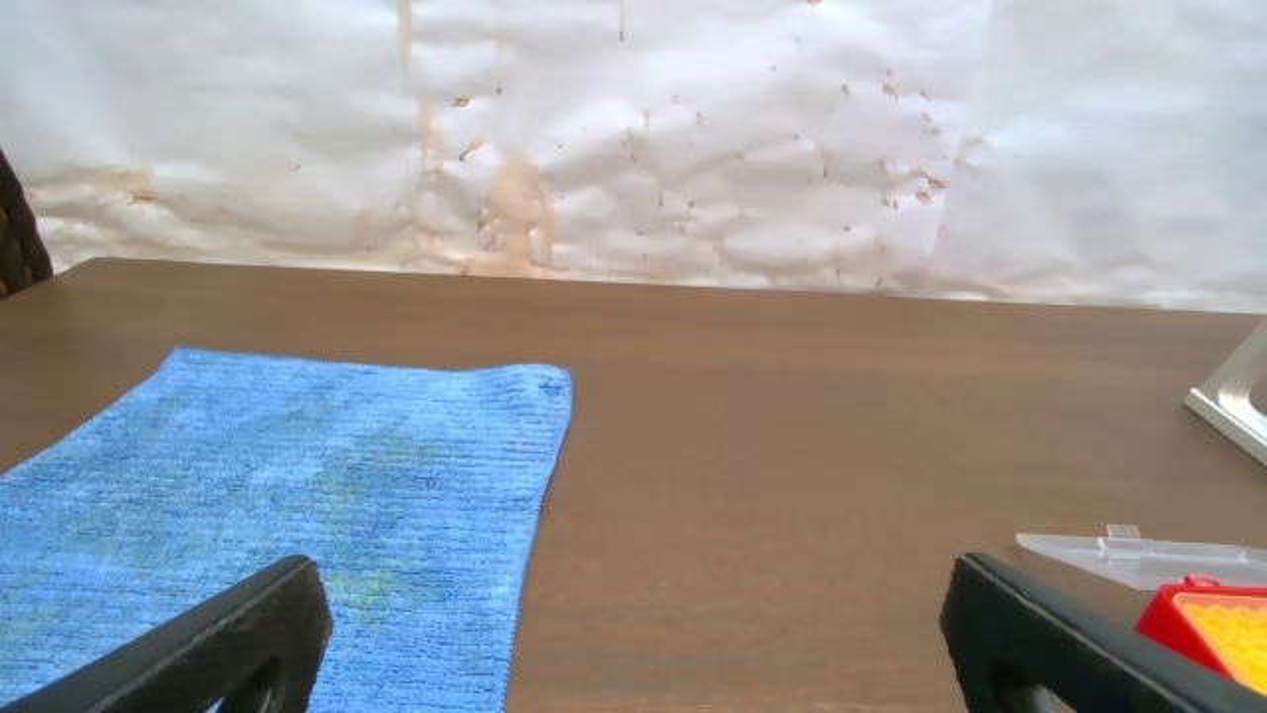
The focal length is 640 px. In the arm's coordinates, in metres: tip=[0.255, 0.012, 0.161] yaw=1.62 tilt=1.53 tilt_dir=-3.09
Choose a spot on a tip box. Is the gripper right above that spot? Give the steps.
Tip box: at (1208, 614)
Spot straight below the gripper: below the picture
Gap right in the picture ≈ 0.221 m
Gap up in the picture ≈ 0.110 m
Picture right, in the arm's axes = (cos(yaw), sin(yaw)) = (cos(1.62), sin(1.62)) = (-0.049, 0.999)
Picture up, in the arm's axes = (-sin(yaw), cos(yaw)) = (-0.999, -0.049)
Move = gap right × picture right + gap up × picture up = 0.221 × (-0.049, 0.999) + 0.110 × (-0.999, -0.049) = (-0.121, 0.215) m
Target = tip + move = (0.255, 0.012) + (-0.121, 0.215) = (0.134, 0.227) m
Length of the move = √((-0.121)² + 0.215²) = 0.247 m
Lined up (within 0.02 m)? 0.247 ≥ 0.02, so no
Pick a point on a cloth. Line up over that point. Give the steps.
Cloth: at (278, 494)
Spot straight below the gripper: below the picture
Gap right in the picture ≈ -0.194 m
Gap up in the picture ≈ 0.192 m
Picture right, in the arm's axes = (cos(yaw), sin(yaw)) = (cos(1.62), sin(1.62)) = (-0.049, 0.999)
Picture up, in the arm's axes = (-sin(yaw), cos(yaw)) = (-0.999, -0.049)
Move = gap right × picture right + gap up × picture up = -0.194 × (-0.049, 0.999) + 0.192 × (-0.999, -0.049) = (-0.182, -0.203) m
Target = tip + move = (0.255, 0.012) + (-0.182, -0.203) = (0.073, -0.191) m
Length of the move = √((-0.182)² + (-0.203)²) = 0.273 m
Lined up before the move (within 0.02 m)? 0.273 ≥ 0.02, so no
